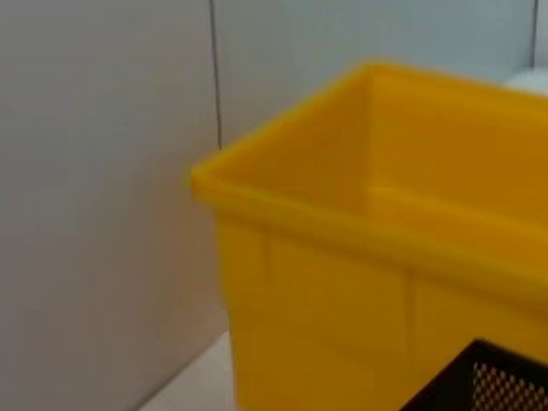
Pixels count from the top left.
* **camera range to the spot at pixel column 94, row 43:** 437 millimeters
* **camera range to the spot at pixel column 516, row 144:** 509 millimeters
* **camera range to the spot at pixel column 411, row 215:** 551 millimeters
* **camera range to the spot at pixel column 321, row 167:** 515 millimeters
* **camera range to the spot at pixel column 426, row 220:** 548 millimeters
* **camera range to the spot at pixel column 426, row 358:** 423 millimeters
